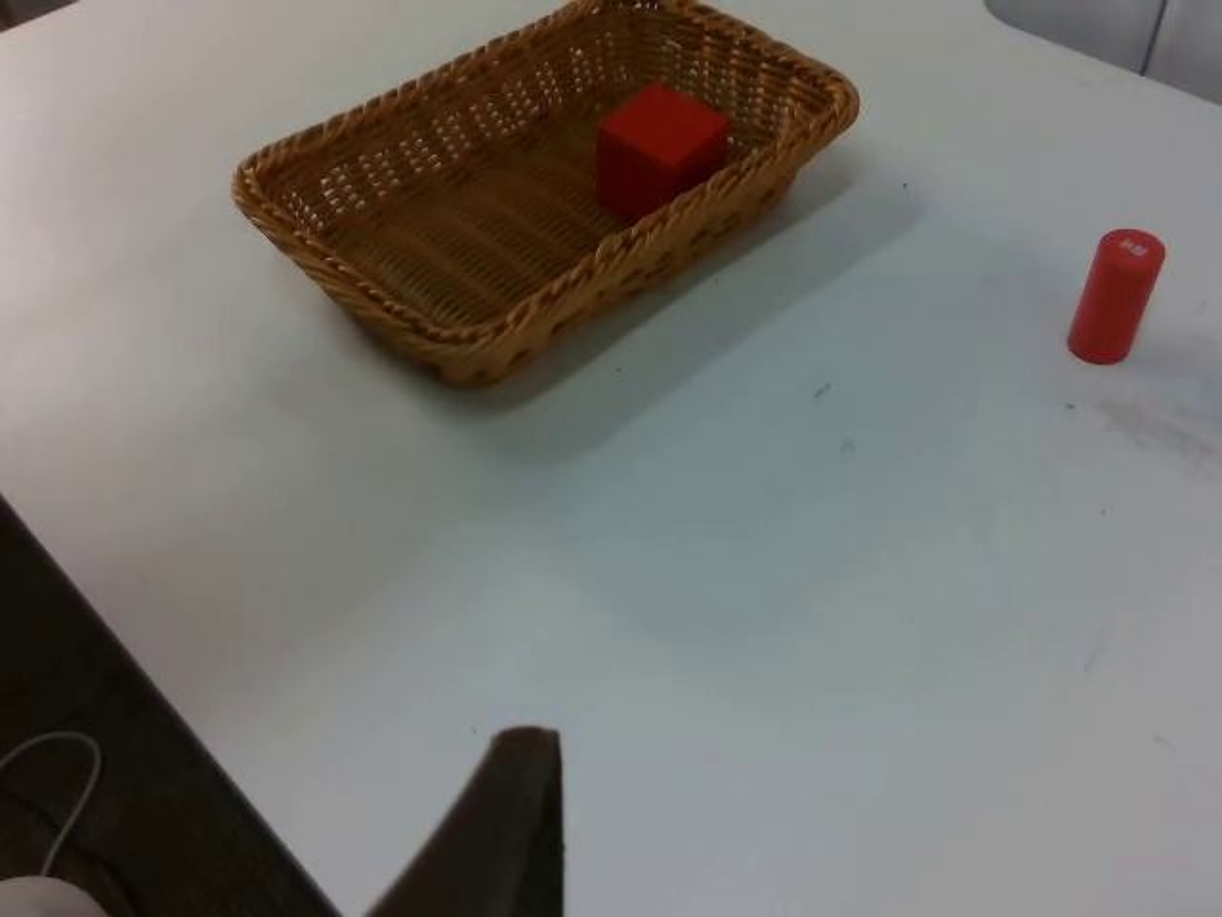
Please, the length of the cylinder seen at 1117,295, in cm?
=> Approximately 6.6 centimetres.
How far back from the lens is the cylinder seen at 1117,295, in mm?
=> Approximately 531 millimetres.
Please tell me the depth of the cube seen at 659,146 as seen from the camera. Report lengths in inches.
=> Approximately 23.0 inches.
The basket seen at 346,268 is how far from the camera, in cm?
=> Approximately 53.4 centimetres.
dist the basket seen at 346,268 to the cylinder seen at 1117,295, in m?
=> Approximately 0.350 metres.
